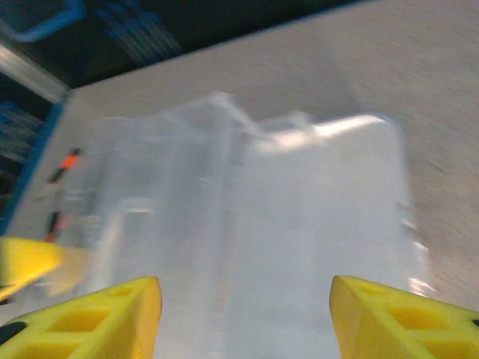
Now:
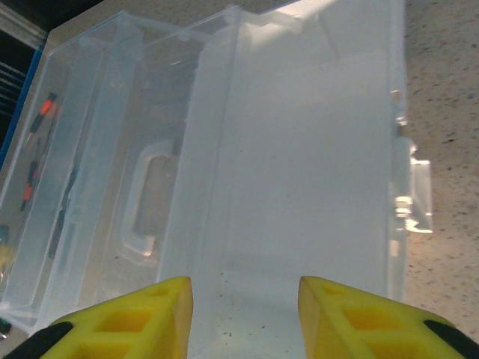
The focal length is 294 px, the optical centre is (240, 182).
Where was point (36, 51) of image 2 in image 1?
[57, 104]
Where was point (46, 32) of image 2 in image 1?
[71, 89]
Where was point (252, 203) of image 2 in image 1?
[268, 271]
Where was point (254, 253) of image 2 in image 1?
[270, 314]
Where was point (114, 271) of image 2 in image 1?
hidden
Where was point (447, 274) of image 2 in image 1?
hidden
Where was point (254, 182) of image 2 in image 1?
[270, 253]
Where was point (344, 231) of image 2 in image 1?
hidden
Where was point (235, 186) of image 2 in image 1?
[253, 255]
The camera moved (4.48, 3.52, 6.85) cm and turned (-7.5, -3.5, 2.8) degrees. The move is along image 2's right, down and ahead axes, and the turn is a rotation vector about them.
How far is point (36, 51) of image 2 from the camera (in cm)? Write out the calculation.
Match in image 1: (57, 104)
Lens distortion: small
Corrected for the turn = (57, 104) rotated by (7.5, 3.5, -2.8) degrees = (70, 74)
Disparity in x = 70 − 36 = 34 px
Pixels from centre = 70 − 240 = -170 px
Depth = (focal length × move right − pixels from centre × move ahead) / disparity = (294 × 4.48 − (-170) × 6.85) / 34 = (1317.12 − (-1164.5)) / 34 = 2481.62 / 34 = 73.0 cm
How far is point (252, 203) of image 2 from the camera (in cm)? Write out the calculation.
Match in image 1: (268, 271)
Lens distortion: small
Corrected for the turn = (268, 271) rotated by (7.5, 3.5, -2.8) degrees = (288, 229)
Disparity in x = 288 − 252 = 36 px
Pixels from centre = 288 − 240 = 48 px
Depth = (focal length × move right − pixels from centre × move ahead) / disparity = (294 × 4.48 − 48 × 6.85) / 36 = (1317.12 − 328.8) / 36 = 988.32 / 36 = 27.5 cm
